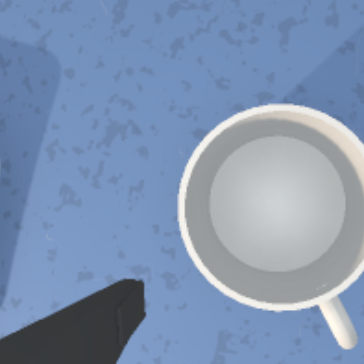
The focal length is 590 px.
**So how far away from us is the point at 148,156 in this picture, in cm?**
36 centimeters

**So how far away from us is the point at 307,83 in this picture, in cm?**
35 centimeters

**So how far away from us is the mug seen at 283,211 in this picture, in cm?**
35 centimeters

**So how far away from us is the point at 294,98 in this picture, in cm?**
35 centimeters

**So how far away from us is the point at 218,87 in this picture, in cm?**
36 centimeters

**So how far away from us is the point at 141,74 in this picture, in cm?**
37 centimeters

